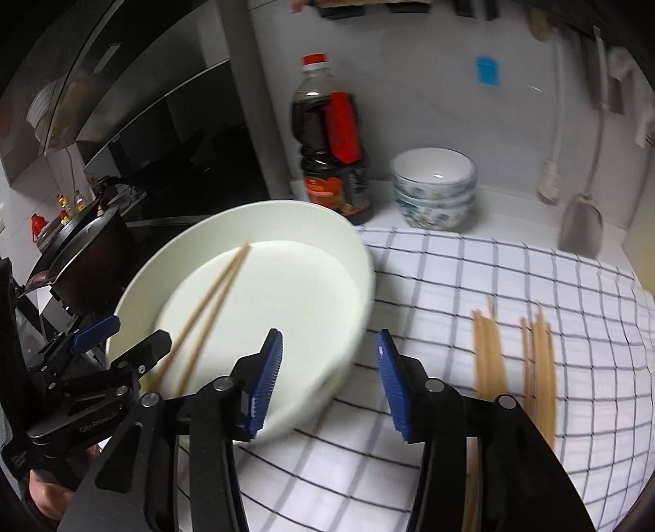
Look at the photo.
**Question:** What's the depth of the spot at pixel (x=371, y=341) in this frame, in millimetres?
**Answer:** Roughly 239 millimetres from the viewpoint.

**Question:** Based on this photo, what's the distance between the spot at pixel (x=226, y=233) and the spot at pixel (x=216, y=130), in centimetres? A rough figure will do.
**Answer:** I'd say 19 centimetres.

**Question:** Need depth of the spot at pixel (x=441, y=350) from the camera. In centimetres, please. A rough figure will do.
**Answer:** It's roughly 22 centimetres from the lens.

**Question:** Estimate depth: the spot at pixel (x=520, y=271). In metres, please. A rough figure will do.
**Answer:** The depth is 0.25 metres.

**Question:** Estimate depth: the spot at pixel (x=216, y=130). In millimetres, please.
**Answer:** Close to 337 millimetres.

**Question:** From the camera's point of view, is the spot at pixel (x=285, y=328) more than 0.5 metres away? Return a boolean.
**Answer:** false

